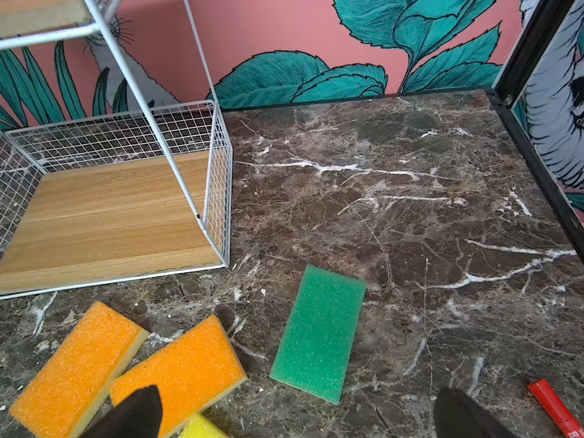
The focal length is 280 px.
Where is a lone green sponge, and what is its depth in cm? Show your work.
Location: (318, 331)
Endpoints: (287, 324), (353, 344)
Span in pixels = sqrt((353 - 287)**2 + (344 - 324)**2) = 69 px
Physical span ~ 6.7 cm
Depth = focal length * physical span / span in pixels = 280 * 6.7 / 69 = 27.2 cm
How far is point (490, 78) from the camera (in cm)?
50.5
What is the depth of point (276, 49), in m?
0.468
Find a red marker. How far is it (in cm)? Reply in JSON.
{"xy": [571, 432], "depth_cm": 23.4}
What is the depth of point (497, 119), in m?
0.439
